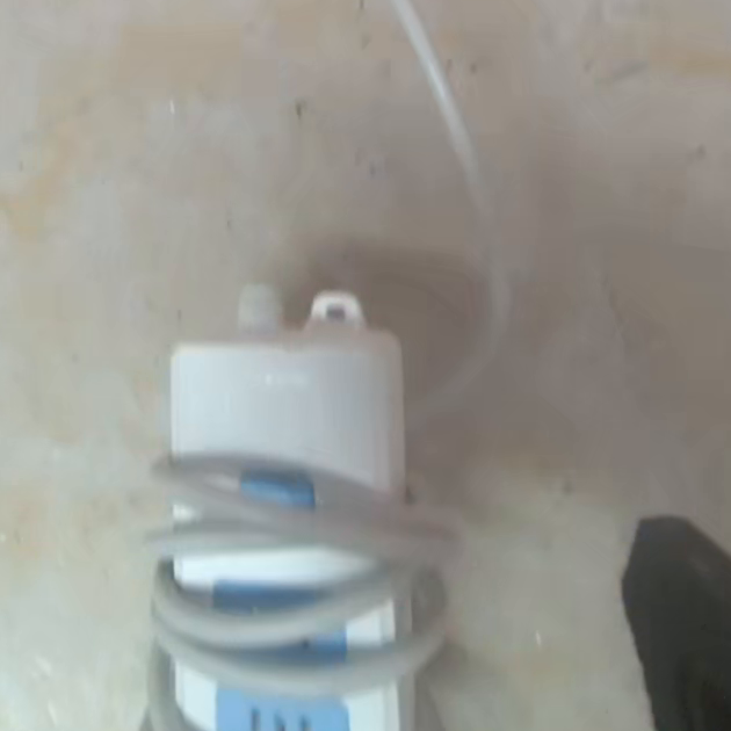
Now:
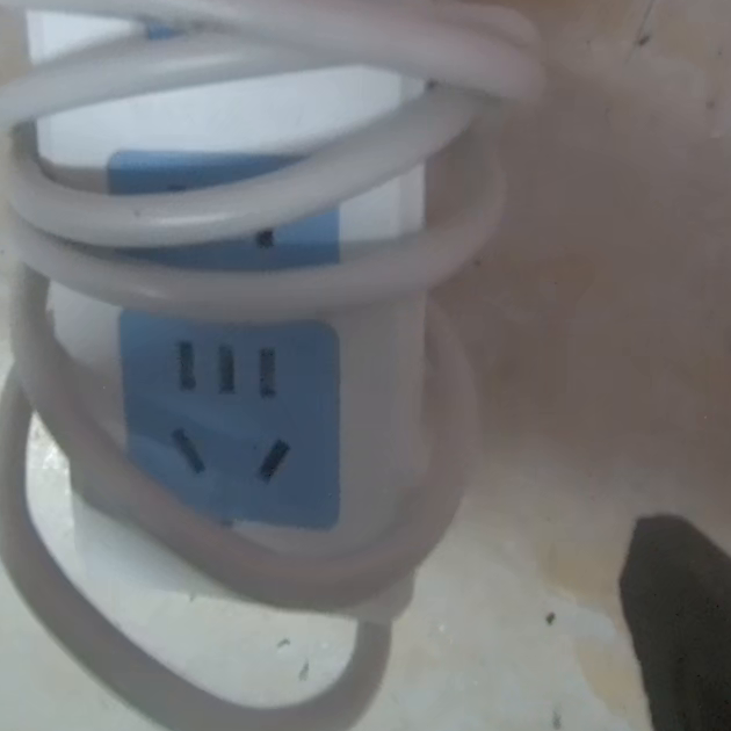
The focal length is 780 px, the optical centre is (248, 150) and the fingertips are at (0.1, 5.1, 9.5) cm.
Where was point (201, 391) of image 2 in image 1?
out of view
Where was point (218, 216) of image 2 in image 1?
[277, 631]
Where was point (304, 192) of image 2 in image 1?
[326, 616]
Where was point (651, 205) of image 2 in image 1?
[588, 617]
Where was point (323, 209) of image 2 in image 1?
[336, 626]
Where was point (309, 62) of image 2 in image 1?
[324, 544]
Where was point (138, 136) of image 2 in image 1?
[232, 569]
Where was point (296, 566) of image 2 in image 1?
out of view
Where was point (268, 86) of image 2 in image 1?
[304, 551]
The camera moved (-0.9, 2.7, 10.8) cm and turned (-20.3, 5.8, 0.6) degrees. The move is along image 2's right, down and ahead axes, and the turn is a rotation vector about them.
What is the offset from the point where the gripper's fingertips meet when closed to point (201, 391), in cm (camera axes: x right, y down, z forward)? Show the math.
In image 1: out of view, so can't triangulate
Estimated depth ≈ 11.6 cm
Right of the camera ≈ -0.7 cm
Down from the camera ≈ 3.4 cm
From the fingertips = (right, down, depth) - fingertips = (-0.7, 3.4, 11.6) - (0.1, 5.1, 9.5) = (-0.8, -1.7, 2.1) cm
If I closed now, would that point be between the fingertips? no
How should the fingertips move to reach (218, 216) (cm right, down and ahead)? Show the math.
In image 1: (277, 631)
Lens distortion: small, but non-square pixels can throw off triangulation
Estimated depth ≈ 10.3 cm
Right of the camera = (x - centre x) * depth / focal length = (218 - 248) * 10.3 / 780 = -0.4 cm
Down from the camera = (y - centre y) * depth / focal length = (216 - 150) * 10.3 / 780 = 0.9 cm
From the fingertips = (right, down, depth) - fingertips = (-0.4, 0.9, 10.3) - (0.1, 5.1, 9.5) = (-0.5, -4.2, 0.8) cm
If I closed now, would that point be between the fingertips? no
